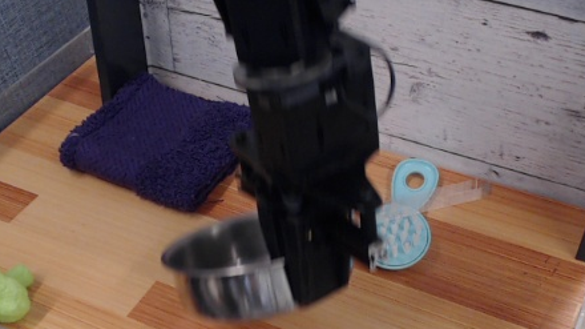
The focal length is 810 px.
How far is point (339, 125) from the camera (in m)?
0.33
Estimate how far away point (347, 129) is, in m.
0.34
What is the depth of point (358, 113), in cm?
33.7
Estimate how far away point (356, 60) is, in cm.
32.6
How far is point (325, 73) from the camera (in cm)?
31.4
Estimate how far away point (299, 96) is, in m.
0.32
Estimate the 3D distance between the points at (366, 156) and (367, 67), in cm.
3.7
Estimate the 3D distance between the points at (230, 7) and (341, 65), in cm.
5.0
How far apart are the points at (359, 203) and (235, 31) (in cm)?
8.1
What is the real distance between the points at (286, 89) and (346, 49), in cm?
3.4
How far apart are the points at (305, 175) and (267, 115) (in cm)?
2.9
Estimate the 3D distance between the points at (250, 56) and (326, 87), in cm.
3.3
